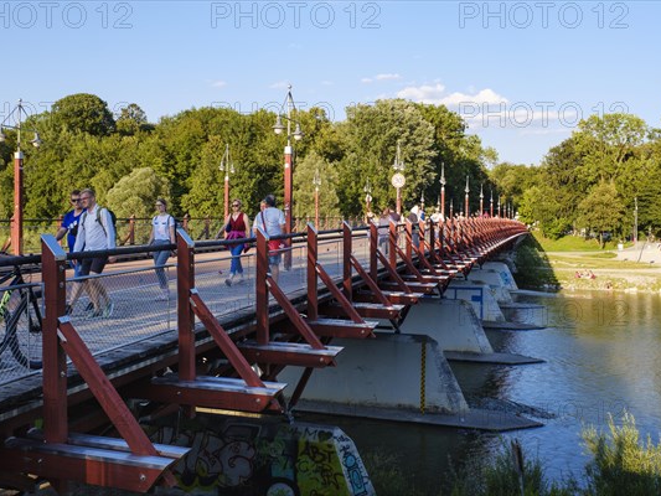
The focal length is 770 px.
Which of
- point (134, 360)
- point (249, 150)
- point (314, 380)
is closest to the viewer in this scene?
point (134, 360)

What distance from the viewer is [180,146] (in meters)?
69.3

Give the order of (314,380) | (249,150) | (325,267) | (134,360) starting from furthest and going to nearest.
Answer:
(249,150) → (314,380) → (325,267) → (134,360)

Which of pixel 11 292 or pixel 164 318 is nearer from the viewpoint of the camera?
pixel 11 292

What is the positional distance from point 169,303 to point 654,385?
2092cm

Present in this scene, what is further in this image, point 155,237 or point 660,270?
point 660,270

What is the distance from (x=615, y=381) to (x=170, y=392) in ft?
69.0

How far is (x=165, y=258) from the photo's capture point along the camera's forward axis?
413 inches

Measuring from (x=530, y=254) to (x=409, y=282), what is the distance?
60199 mm

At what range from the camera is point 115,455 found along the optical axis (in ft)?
17.3

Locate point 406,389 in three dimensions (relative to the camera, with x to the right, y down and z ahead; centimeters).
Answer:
(176, 330, 1787)

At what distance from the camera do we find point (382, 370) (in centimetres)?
1776

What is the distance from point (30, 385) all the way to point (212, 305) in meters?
3.31

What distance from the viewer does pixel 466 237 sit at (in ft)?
101

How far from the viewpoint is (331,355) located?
896 centimetres

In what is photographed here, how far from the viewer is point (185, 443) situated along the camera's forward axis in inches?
434

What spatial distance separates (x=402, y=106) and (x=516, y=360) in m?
53.3

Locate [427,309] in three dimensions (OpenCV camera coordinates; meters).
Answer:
(3.31, 2.10, 26.37)

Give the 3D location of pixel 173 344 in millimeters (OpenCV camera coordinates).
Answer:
(-1468, 896, 7179)

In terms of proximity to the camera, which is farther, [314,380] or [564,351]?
[564,351]

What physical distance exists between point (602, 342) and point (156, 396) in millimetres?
28950

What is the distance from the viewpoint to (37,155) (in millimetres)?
69564

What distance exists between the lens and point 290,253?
39.0 feet
